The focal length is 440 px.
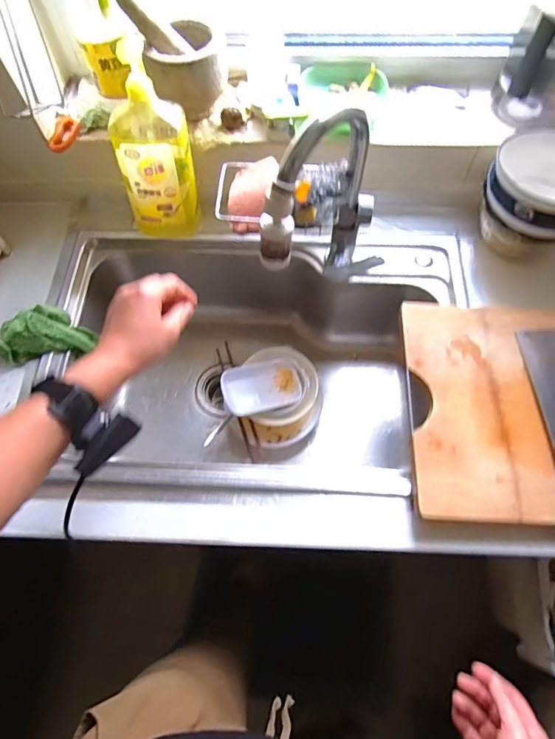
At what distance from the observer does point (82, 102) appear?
76.0cm

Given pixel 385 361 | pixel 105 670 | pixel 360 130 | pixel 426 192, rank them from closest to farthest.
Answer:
pixel 360 130 < pixel 426 192 < pixel 385 361 < pixel 105 670

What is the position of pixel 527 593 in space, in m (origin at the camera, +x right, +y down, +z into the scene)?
(0.371, 0.332, 0.655)

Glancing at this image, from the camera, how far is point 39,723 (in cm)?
95.5

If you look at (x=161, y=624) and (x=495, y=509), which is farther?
(x=161, y=624)

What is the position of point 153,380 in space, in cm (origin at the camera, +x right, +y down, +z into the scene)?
(-24.8, 2.1, 88.0)

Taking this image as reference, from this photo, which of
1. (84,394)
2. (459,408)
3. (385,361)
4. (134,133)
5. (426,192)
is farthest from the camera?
(385,361)

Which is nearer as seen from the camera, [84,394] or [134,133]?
[84,394]

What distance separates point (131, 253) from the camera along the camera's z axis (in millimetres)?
779

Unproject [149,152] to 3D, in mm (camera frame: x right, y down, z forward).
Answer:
(-187, -318, 646)

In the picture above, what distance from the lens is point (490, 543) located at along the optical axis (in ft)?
1.906

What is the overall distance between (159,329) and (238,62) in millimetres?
496

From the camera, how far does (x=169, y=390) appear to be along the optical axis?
2.876 ft

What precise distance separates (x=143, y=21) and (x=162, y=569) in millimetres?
1176

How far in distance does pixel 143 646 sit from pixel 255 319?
0.877 m

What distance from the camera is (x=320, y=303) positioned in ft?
2.870

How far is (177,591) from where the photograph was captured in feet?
3.900

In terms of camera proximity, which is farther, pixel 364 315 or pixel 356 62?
pixel 364 315

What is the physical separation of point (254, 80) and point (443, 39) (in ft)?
1.095

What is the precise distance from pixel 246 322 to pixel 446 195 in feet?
1.457

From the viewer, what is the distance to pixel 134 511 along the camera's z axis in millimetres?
602

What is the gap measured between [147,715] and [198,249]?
2.257 feet

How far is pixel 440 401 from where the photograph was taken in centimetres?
61.3
